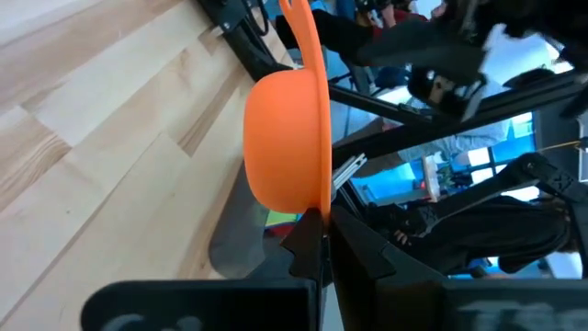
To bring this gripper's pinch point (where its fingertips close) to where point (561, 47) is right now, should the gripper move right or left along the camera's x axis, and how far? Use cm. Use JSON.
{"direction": "right", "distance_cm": 14.5}

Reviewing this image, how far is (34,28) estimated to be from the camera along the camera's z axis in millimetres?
236

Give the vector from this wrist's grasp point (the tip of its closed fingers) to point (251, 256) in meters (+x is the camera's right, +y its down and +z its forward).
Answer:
(-0.056, 0.070, 0.191)

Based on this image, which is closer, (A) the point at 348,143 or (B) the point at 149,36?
(B) the point at 149,36

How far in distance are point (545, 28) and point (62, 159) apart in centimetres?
34.4

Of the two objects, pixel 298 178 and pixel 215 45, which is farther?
pixel 215 45

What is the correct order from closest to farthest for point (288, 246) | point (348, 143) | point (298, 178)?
point (288, 246) < point (298, 178) < point (348, 143)

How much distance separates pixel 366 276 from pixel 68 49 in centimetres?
31.2

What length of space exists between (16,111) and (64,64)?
0.06 m

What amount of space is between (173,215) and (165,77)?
15.8cm

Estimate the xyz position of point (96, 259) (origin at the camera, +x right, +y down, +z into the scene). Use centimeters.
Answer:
(-15.7, 7.1, 23.1)

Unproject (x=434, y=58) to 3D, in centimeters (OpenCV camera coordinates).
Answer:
(8.1, -6.5, 17.4)

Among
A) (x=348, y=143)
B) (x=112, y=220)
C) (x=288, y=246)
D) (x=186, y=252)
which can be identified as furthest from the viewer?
(x=348, y=143)

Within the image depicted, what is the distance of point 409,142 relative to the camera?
0.52 meters

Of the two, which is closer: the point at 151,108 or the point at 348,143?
the point at 151,108

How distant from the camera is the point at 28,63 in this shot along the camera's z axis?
0.23 meters

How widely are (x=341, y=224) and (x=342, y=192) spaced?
0.58 meters

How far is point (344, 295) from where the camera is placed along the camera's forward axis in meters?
0.08

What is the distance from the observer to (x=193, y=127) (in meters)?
0.35

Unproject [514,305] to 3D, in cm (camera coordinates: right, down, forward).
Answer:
(2.6, 1.7, 3.6)

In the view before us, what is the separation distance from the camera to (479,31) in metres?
0.18

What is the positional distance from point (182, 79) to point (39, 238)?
22.5cm

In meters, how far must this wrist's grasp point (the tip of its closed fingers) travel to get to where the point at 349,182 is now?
0.60

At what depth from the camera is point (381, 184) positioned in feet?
12.29

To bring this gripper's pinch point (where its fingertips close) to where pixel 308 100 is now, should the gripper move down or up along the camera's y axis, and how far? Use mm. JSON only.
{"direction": "up", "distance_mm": 42}

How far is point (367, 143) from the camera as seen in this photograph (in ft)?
1.81

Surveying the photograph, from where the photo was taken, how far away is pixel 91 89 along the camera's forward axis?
0.26 metres
